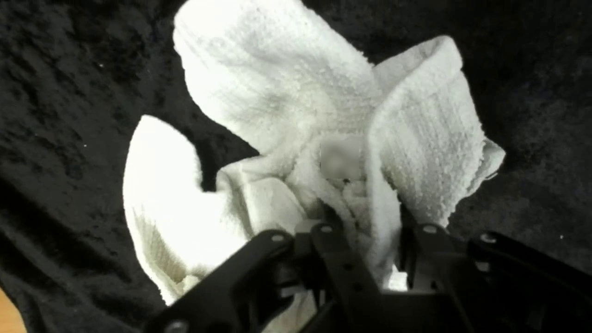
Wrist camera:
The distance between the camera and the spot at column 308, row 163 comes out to 0.16 m.
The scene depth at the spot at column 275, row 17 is 0.13 m.
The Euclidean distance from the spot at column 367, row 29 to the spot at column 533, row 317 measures 0.13 m.
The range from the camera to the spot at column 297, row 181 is 0.16 m.
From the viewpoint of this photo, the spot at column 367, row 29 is 0.16 m away.
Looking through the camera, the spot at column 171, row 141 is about 0.18 m away.
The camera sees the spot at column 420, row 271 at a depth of 0.12 m.
